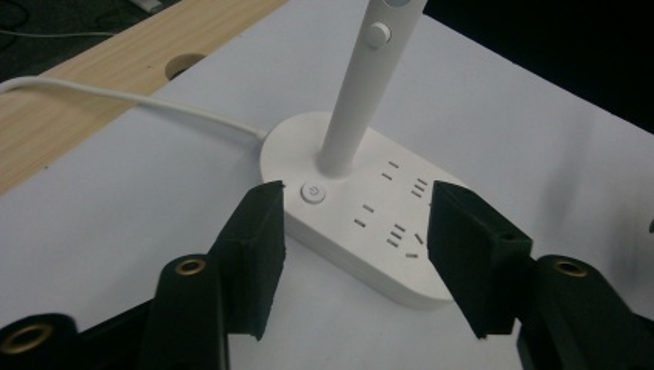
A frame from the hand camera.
Guess how far the small round button at (312,191) is from the lens. I need it in metres.
Answer: ~0.218 m.
What depth would a depth sensor at the camera report for the surface at (444,110)? I need it in metres.
Answer: ~0.334 m.
Is the wooden edge strip at (116,70) less than 0.2 m from the camera?
Answer: No.
What is the distance between the camera and the surface at (20,67)? I need it in metres.
Answer: ~1.164 m.
Please compare the surface at (73,191) and the surface at (138,113) and say which is nearer to the camera.
Answer: The surface at (73,191).
What's the camera depth reading for the surface at (82,150)? I need it in metres.
Answer: ~0.237 m.
